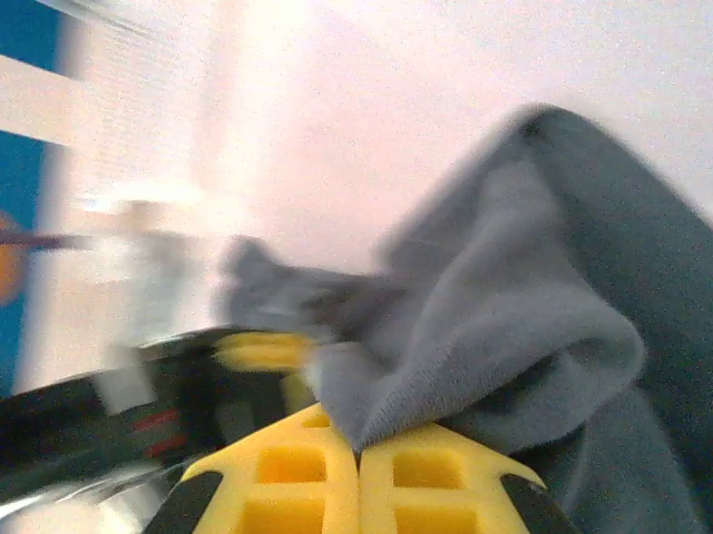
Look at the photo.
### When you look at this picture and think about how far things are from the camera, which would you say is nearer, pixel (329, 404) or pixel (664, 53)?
pixel (329, 404)

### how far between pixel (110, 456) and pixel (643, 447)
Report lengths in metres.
0.231

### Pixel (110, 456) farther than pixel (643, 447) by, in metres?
0.036

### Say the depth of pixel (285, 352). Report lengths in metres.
0.244

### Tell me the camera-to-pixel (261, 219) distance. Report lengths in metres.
0.452

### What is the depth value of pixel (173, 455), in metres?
0.209

